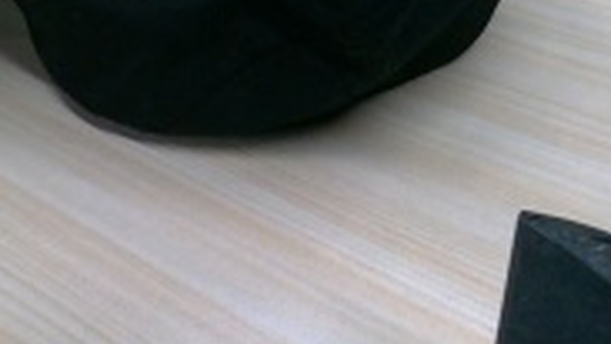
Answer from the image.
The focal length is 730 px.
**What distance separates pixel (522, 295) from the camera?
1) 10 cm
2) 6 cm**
1)

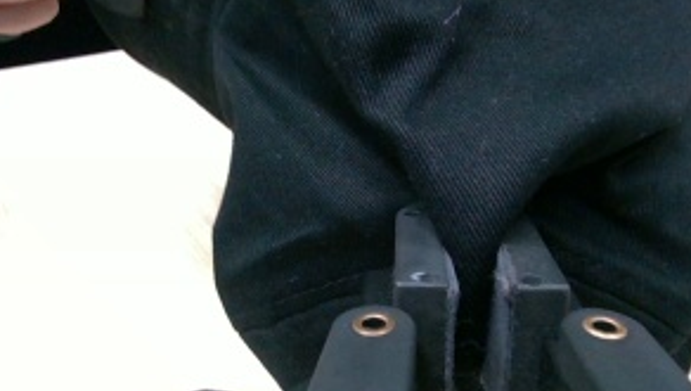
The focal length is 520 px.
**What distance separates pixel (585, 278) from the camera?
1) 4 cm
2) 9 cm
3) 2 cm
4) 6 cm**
2)

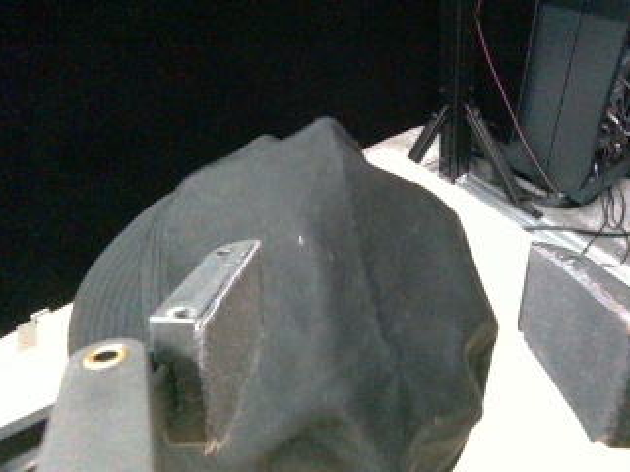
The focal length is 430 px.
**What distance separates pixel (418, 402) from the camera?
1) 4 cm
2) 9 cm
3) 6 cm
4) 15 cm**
4)

